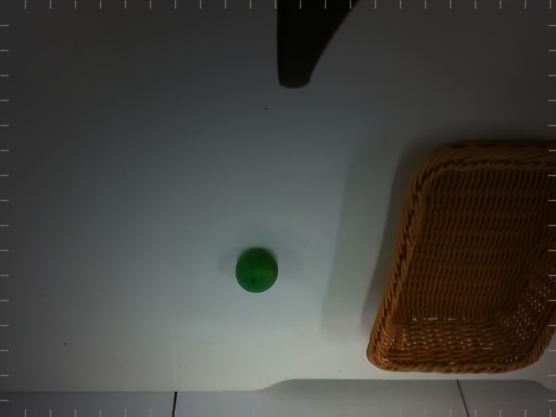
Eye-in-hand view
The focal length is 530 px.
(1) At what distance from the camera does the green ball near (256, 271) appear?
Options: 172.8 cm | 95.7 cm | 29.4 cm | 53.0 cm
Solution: 53.0 cm
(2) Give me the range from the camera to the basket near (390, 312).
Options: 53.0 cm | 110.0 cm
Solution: 53.0 cm
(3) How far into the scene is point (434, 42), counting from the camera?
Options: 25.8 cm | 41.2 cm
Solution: 41.2 cm
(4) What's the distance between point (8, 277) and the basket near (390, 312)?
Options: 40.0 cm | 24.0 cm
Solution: 40.0 cm
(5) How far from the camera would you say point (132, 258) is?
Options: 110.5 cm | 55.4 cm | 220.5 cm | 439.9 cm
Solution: 55.4 cm
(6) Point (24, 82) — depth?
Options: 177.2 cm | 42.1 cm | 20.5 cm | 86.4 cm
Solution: 42.1 cm
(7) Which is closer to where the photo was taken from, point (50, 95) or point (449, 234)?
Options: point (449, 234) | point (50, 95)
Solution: point (50, 95)
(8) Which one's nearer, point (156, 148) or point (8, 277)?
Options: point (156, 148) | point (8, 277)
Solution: point (156, 148)
